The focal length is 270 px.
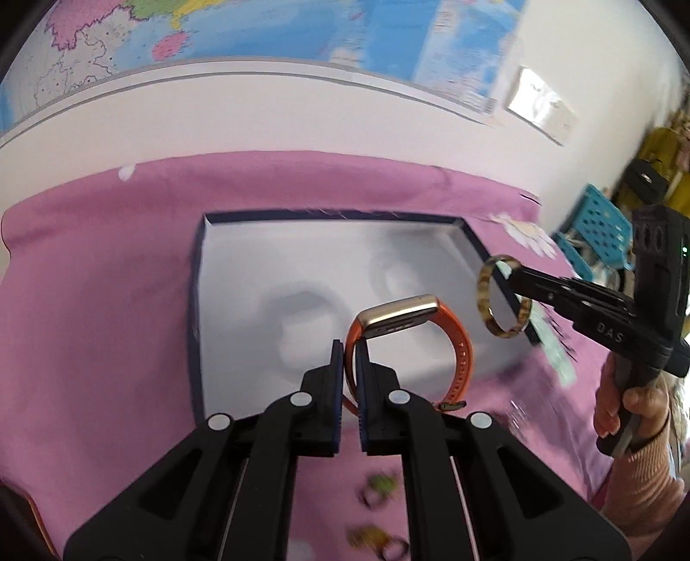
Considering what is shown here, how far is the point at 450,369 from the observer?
207 millimetres

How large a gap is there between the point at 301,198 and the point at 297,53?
17.8cm

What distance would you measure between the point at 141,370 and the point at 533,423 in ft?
1.133

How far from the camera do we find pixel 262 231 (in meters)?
0.238

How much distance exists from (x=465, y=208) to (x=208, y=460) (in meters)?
0.486

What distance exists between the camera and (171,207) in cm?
24.8

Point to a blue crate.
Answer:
(599, 224)

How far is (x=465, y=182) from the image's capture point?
0.393m

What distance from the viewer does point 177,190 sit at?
24.4 centimetres

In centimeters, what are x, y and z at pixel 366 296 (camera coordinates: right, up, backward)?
(1.7, -1.6, -23.2)

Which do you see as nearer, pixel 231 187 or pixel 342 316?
pixel 342 316

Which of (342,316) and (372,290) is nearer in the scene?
(342,316)

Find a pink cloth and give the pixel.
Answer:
[95,302]

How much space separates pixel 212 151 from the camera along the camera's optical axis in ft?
0.823

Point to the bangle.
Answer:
[485, 293]

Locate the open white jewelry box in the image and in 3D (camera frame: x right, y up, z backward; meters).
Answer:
[242,276], at (-0.088, 0.001, -0.211)

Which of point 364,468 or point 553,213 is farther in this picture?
point 553,213

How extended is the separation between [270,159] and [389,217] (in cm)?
15.1

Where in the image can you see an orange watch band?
[462,353]

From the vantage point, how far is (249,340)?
0.590 feet

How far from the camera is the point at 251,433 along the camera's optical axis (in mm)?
67

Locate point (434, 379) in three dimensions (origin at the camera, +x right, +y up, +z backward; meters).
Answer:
(0.071, -0.083, -0.197)
